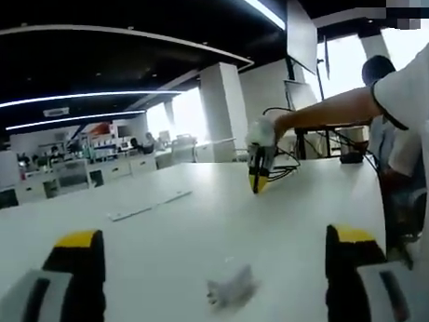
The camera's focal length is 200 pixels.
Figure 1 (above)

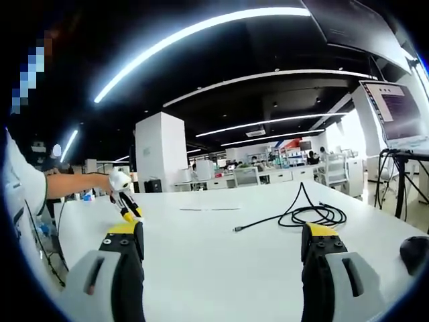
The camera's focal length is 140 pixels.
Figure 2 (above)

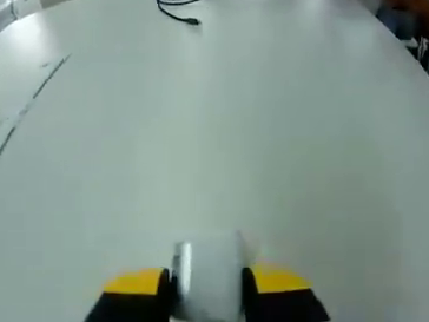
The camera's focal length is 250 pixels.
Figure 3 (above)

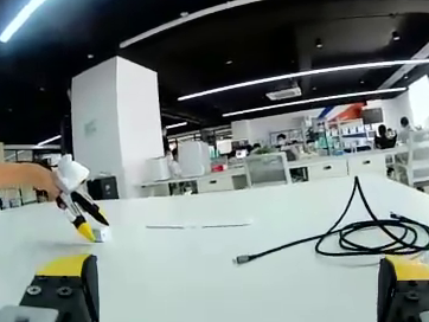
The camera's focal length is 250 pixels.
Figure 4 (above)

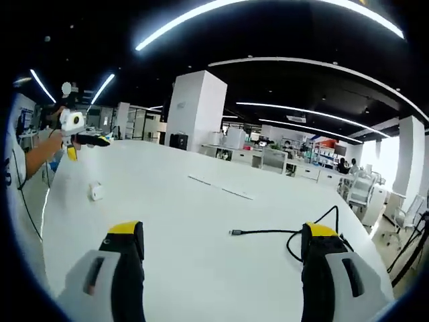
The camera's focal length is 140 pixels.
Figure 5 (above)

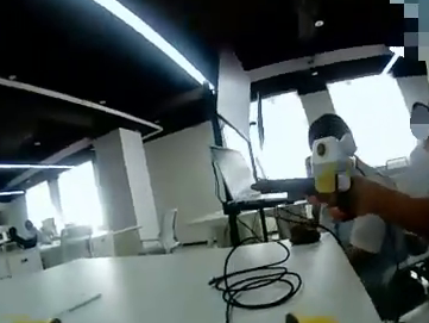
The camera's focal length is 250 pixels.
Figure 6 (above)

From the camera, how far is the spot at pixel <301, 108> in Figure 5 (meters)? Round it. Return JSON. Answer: {"answer_m": 4.3}
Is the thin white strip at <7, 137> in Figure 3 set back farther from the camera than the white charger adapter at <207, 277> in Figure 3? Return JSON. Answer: {"answer": true}
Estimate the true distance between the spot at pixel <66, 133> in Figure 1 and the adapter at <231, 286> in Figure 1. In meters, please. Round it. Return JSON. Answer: {"answer_m": 7.1}
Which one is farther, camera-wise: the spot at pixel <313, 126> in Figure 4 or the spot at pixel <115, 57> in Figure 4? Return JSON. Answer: {"answer": "spot at pixel <313, 126> in Figure 4"}
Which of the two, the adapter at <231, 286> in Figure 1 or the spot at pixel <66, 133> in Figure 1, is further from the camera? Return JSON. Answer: {"answer": "spot at pixel <66, 133> in Figure 1"}
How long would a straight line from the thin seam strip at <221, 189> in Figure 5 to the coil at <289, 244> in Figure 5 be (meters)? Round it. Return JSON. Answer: {"answer_m": 0.3}
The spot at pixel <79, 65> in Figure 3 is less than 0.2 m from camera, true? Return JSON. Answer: {"answer": false}
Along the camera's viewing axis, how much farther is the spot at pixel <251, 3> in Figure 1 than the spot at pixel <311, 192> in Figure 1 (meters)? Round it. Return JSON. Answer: {"answer_m": 1.5}
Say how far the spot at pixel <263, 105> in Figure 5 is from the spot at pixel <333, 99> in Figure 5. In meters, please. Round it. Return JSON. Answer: {"answer_m": 2.5}
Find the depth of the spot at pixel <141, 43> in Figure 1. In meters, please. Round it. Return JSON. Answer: {"answer_m": 3.0}
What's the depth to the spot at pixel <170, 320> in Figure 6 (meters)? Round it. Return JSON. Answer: {"answer_m": 0.3}
